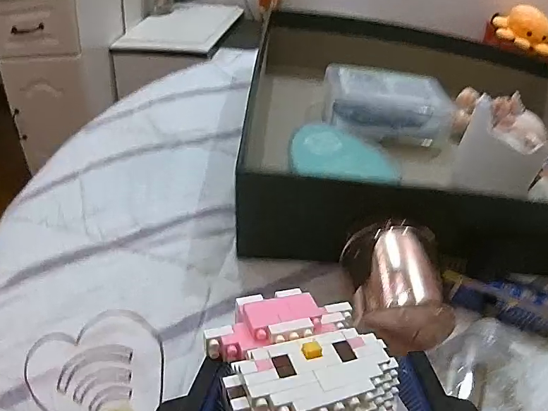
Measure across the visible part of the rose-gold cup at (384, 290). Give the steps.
True span ~ 3.7 cm
Endpoints: (354, 298), (440, 277)
Span in the image = sqrt((440 - 354)**2 + (298 - 277)**2) = 89 px
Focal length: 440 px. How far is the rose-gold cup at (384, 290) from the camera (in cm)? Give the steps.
Distance from the camera = focal length * true span / span in the image = 440 * 3.7 / 89 = 18.3 cm
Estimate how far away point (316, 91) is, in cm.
34.0
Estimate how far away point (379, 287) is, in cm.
17.1
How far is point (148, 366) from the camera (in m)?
0.166
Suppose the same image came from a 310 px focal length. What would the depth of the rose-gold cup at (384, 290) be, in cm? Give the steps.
Distance from the camera = focal length * true span / span in the image = 310 * 3.7 / 89 = 12.9 cm
